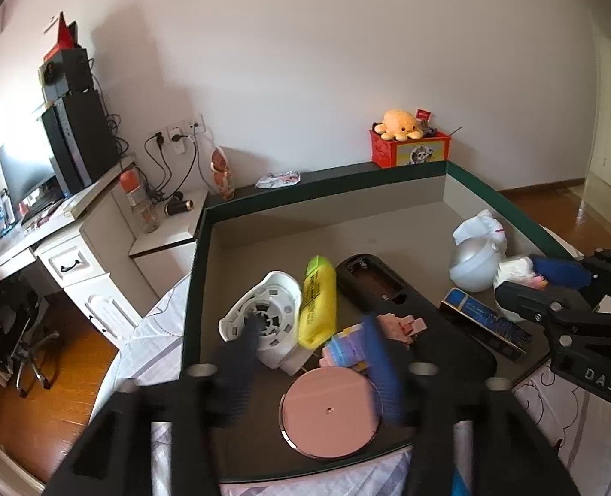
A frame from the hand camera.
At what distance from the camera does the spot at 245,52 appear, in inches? I'd say 32.7 in.
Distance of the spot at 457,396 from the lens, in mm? Maybe 62 mm.
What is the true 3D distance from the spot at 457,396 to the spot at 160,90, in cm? That's roughly 123.9 cm.
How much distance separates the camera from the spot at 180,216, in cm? It's roughly 96.4 cm from the lens.
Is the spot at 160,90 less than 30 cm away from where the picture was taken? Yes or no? no
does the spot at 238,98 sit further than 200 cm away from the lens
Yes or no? no
